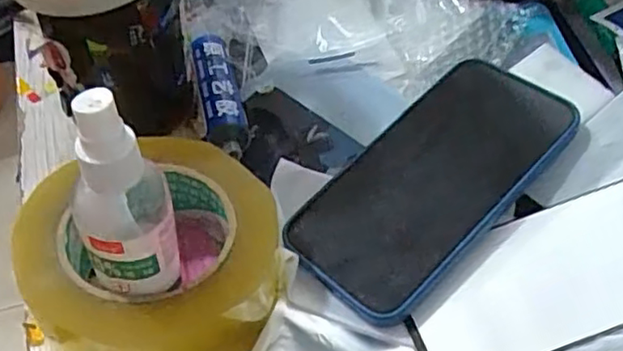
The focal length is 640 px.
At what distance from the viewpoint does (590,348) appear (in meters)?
0.278

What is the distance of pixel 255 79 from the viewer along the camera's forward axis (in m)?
0.415

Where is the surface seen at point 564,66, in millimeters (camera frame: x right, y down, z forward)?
(149, -64, 376)

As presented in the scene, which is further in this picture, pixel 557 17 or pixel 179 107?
pixel 557 17

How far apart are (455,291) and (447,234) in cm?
2.8

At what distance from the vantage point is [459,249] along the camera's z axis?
0.312 metres

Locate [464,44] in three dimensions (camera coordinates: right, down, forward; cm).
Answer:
(10.0, -8.5, 41.5)

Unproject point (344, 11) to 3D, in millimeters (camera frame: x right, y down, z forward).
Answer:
(23, -114, 441)

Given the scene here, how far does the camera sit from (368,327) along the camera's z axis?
30.5 cm

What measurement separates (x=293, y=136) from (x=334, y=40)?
0.276ft

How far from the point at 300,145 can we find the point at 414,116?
2.72 inches

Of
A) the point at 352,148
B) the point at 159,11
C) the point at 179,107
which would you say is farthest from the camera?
the point at 179,107

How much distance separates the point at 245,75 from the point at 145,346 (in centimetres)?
19.6

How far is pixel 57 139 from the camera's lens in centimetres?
40.5

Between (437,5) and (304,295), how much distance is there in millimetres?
231

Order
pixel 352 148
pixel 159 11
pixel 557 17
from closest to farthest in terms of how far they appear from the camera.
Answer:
pixel 159 11, pixel 352 148, pixel 557 17

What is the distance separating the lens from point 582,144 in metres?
0.343

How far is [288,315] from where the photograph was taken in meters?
0.310

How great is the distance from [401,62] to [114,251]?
23.1 cm

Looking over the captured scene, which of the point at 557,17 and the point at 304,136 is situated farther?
the point at 557,17

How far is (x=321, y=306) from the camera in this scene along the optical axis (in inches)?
12.45

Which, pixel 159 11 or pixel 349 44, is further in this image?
pixel 349 44

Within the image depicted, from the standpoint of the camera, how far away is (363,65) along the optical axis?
410mm
